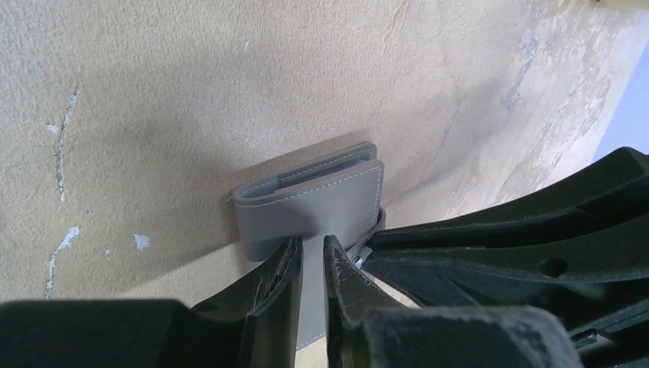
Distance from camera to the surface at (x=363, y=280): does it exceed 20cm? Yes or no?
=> No.
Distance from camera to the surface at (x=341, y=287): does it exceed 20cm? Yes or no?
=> No.
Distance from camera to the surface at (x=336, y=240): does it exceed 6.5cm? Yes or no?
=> Yes.
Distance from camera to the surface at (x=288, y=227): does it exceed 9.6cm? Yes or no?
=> Yes.
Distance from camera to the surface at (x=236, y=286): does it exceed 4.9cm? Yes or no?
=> Yes.
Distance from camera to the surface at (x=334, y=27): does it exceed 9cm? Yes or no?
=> Yes.
